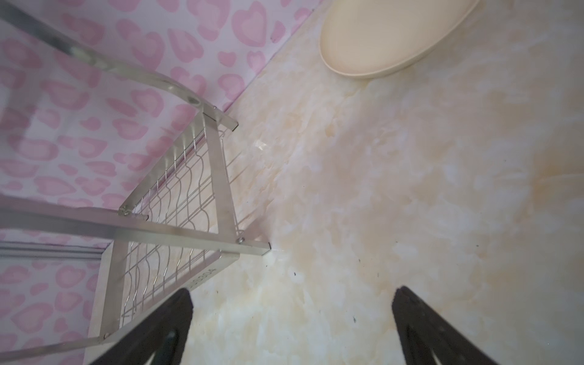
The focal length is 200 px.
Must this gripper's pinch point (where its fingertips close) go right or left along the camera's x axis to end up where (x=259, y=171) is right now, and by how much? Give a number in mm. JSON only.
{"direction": "left", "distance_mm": 52}

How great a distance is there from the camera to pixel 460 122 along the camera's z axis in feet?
0.65

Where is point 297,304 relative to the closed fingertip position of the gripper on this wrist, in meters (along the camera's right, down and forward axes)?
(0.010, 0.085, 0.151)

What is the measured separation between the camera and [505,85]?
0.611 ft

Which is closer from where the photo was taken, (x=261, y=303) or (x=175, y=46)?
(x=261, y=303)

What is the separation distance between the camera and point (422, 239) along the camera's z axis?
19.1cm

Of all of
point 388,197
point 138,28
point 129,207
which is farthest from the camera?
point 129,207

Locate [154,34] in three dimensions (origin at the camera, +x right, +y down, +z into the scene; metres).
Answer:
(-0.247, -0.254, 0.371)

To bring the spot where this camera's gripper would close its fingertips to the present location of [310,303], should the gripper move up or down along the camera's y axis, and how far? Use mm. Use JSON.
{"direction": "down", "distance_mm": 79}

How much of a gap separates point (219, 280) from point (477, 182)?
0.35 metres

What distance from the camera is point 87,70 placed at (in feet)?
1.25

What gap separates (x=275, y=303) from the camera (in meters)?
0.26

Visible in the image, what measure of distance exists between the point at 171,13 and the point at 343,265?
1.543 feet

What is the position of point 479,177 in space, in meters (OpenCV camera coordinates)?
(0.166, -0.005, 0.179)

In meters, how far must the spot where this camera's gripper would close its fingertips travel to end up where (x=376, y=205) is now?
0.16

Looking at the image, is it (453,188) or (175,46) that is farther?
(175,46)

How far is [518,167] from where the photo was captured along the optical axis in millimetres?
166

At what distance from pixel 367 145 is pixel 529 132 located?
0.428 feet

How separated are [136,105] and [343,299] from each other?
533mm

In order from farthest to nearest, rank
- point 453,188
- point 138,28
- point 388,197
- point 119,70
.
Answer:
point 138,28 → point 119,70 → point 388,197 → point 453,188

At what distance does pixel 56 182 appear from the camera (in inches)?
20.45

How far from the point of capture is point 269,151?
352mm

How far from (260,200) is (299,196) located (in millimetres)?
77

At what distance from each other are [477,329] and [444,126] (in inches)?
6.55

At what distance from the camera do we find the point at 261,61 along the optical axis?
46.1cm

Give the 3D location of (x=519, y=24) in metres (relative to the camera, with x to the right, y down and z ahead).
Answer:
(0.218, -0.142, 0.194)

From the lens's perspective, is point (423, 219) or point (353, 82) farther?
point (353, 82)
